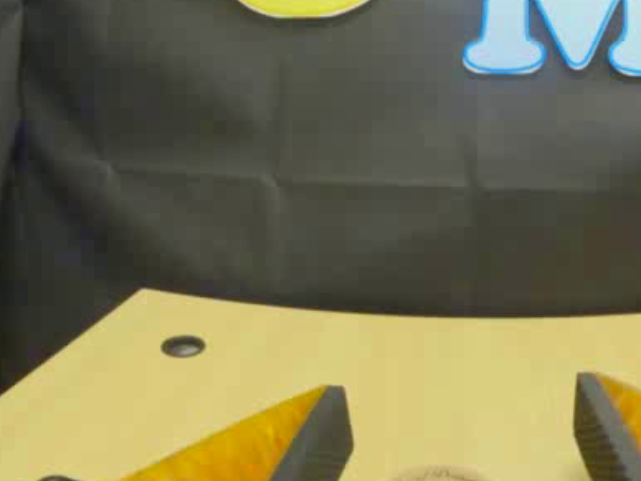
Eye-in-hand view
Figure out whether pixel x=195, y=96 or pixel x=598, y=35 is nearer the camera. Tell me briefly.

It's pixel x=598, y=35.

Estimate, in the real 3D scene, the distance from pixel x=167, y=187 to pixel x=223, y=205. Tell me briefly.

Just about 11.7 cm.

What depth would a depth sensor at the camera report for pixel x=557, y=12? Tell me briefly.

It's roughly 67.5 cm from the lens.

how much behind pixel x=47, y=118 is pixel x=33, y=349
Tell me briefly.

By about 15.0 cm.

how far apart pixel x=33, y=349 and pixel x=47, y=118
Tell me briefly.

Straight line: 60.4 cm.

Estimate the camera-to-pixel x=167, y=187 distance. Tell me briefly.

92.1 cm or so.

